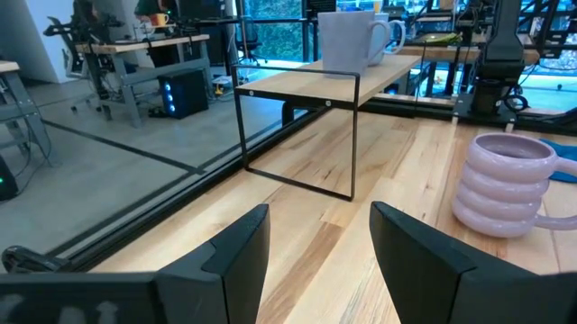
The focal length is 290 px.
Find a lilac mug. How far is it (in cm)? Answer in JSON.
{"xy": [511, 165], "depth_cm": 29.9}
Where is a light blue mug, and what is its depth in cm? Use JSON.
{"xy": [347, 27], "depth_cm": 42.8}
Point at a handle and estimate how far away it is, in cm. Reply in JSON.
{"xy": [563, 224], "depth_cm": 32.6}
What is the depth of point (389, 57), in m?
0.646
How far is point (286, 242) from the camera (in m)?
0.359
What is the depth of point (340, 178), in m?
0.486
